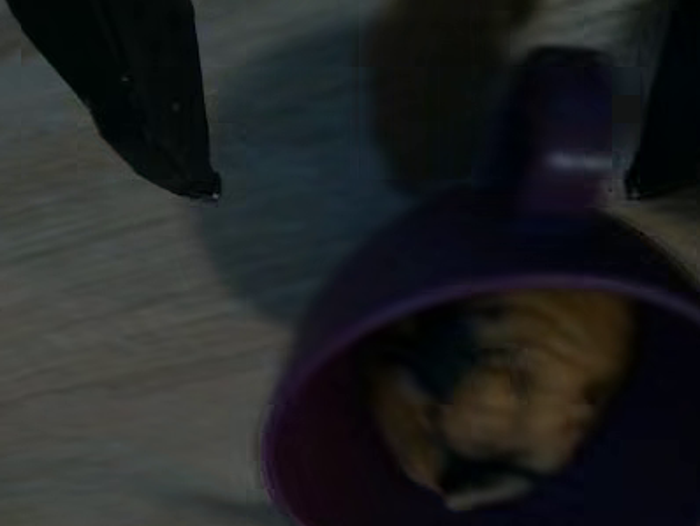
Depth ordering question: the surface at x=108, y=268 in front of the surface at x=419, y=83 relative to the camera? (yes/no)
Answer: No
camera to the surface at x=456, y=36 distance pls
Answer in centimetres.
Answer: 14.3
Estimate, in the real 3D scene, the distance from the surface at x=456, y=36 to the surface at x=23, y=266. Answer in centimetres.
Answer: 12.2
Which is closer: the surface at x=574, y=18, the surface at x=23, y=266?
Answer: surface at x=574, y=18
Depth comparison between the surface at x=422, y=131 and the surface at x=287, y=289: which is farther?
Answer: surface at x=287, y=289
